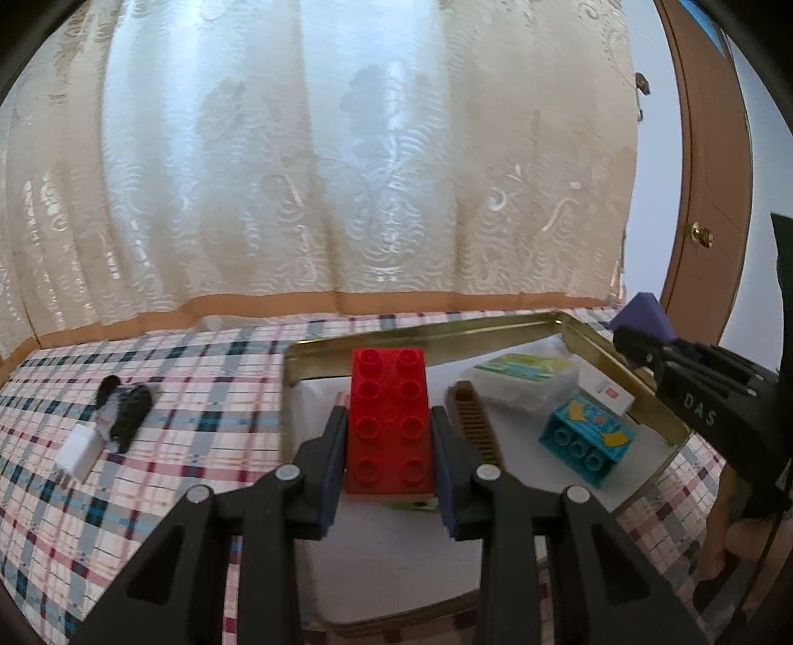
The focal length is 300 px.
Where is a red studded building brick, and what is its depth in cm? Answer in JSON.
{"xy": [389, 442], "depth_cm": 10.2}
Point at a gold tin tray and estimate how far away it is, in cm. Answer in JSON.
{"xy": [458, 339], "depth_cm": 27.5}
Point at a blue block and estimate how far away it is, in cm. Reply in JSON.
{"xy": [579, 428], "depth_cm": 16.9}
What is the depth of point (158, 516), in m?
0.132
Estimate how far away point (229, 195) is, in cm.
27.7
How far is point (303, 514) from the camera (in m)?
0.065
